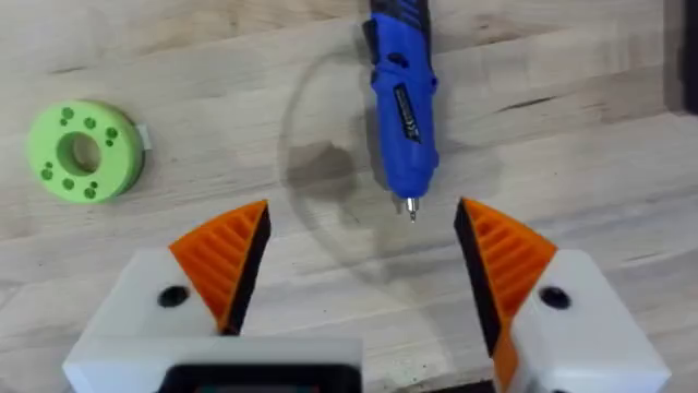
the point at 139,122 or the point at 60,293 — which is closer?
the point at 139,122

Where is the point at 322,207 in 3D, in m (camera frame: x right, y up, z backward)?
(-0.030, -0.017, -0.377)

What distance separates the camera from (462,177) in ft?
1.232

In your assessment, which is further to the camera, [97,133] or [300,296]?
[300,296]

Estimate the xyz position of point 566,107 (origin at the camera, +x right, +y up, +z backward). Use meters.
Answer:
(0.195, 0.076, -0.366)

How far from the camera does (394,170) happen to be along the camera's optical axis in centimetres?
33.3

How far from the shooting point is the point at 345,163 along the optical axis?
14.55 inches

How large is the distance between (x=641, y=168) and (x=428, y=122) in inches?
8.76

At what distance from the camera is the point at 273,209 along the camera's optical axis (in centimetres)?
37.6

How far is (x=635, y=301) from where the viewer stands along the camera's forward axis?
40.6 centimetres

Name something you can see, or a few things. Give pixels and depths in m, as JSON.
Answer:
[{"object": "disc", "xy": [83, 150], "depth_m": 0.358}, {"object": "screwdriver", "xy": [400, 104], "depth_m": 0.319}]

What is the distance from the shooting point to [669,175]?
38.2 cm

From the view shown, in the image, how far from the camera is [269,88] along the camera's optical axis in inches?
13.97

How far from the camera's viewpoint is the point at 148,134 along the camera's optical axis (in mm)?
359

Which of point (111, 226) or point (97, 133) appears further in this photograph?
point (111, 226)

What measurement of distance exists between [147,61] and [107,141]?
7.7cm

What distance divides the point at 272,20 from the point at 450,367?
37.9 cm

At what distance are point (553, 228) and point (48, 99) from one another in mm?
479
